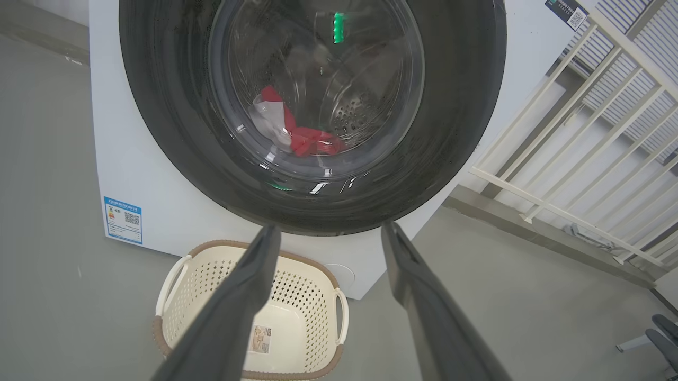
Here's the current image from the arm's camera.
Under 100 centimeters from the camera, the spot at (552, 183)? Yes or no?

no

I need the actual distance from the spot at (368, 286) to the spot at (101, 154), not the on-screen one. I need it in centimeters. Leave out the unit.

54.9

At which pixel can you see the pale railing, and how far away, in centimeters?

(583, 132), 121.1 centimeters

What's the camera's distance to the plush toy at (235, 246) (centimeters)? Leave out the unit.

not in this picture

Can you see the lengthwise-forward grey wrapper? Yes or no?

no

